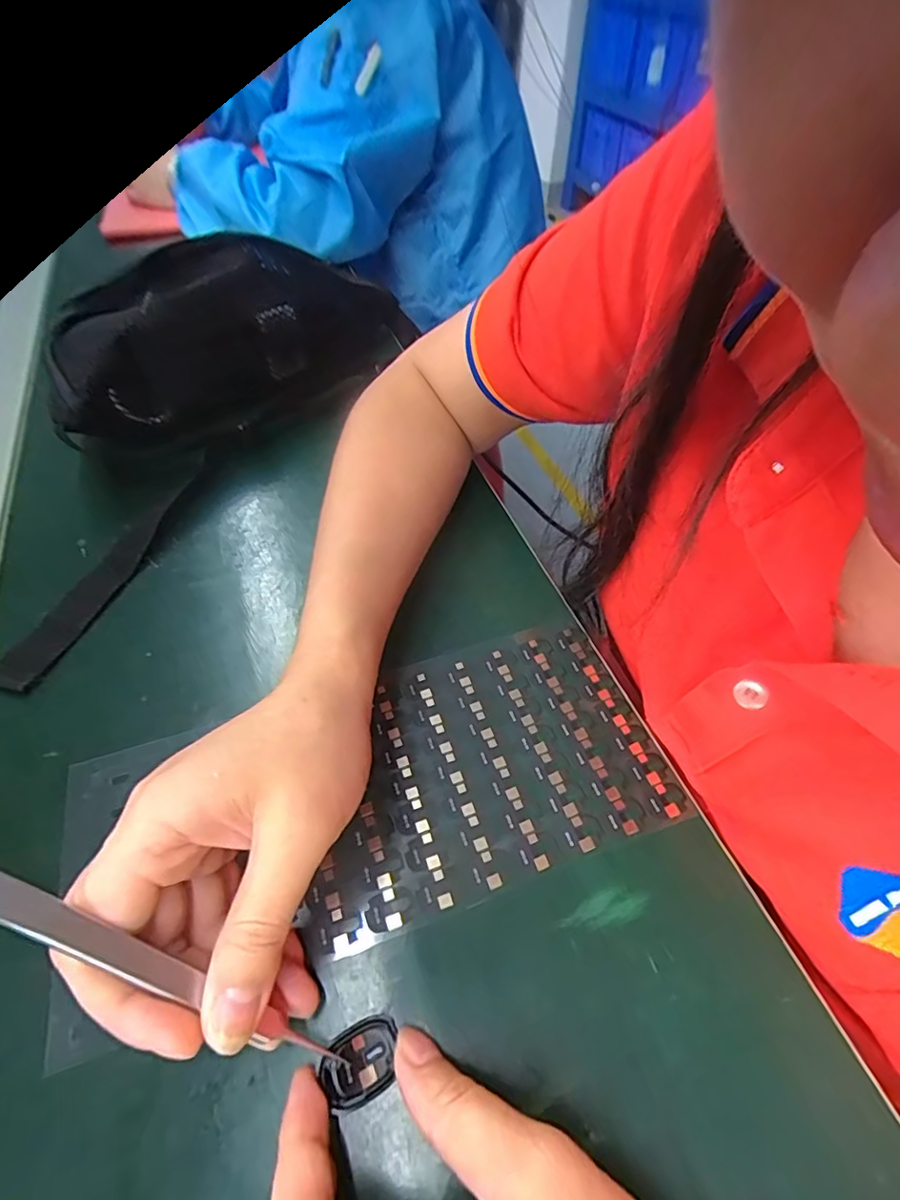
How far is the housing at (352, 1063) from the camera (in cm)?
17.8
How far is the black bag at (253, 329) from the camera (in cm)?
40.3
